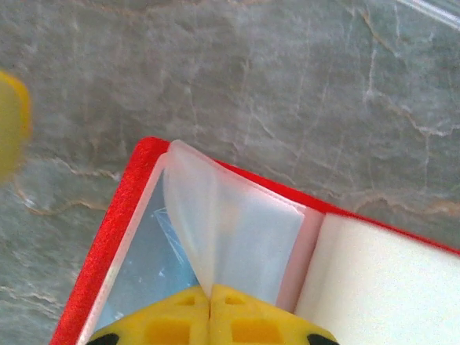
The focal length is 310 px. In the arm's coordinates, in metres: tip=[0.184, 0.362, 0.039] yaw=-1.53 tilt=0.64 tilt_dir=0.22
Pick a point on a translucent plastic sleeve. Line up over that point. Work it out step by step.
Translucent plastic sleeve: pixel (224, 227)
Spot straight below the gripper: (221, 289)
Gap right in the picture ≈ 0.002 m
Gap up in the picture ≈ 0.023 m
Picture right, in the arm's axes = (cos(yaw), sin(yaw)) = (cos(-1.53), sin(-1.53)) = (0.041, -0.999)
Picture up, in the arm's axes = (-sin(yaw), cos(yaw)) = (0.999, 0.041)
Move = gap right × picture right + gap up × picture up = 0.002 × (0.041, -0.999) + 0.023 × (0.999, 0.041) = (0.023, -0.001) m
Target = tip + move = (0.184, 0.362) + (0.023, -0.001) = (0.207, 0.361) m
Distance to move = √(0.023² + (-0.001)²) = 0.023 m
Lined up already (within 0.02 m)? 0.023 ≥ 0.02, so no
